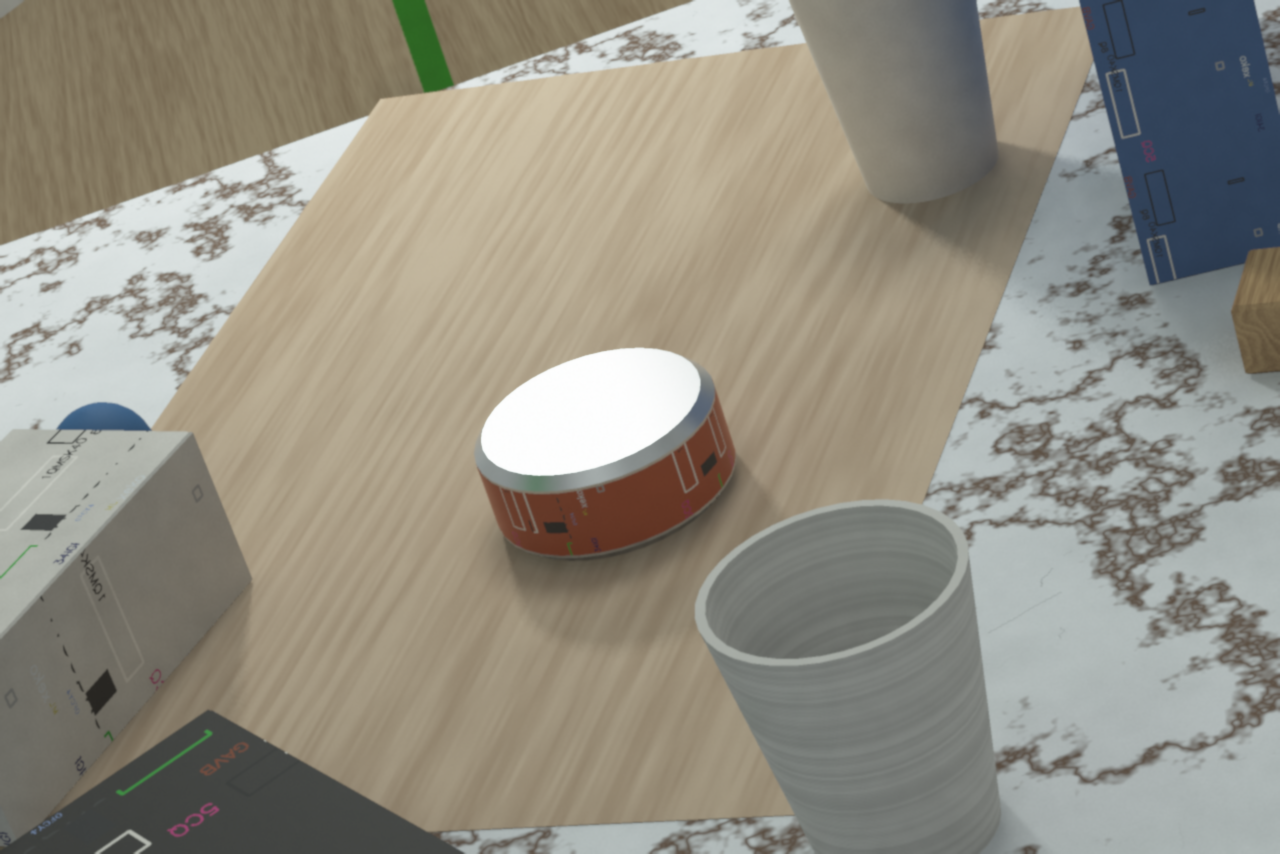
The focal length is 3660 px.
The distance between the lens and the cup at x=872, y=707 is ninety-eight centimetres.
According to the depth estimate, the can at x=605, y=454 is one hundred twenty-one centimetres from the camera.
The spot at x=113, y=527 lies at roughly one hundred twenty-one centimetres from the camera.
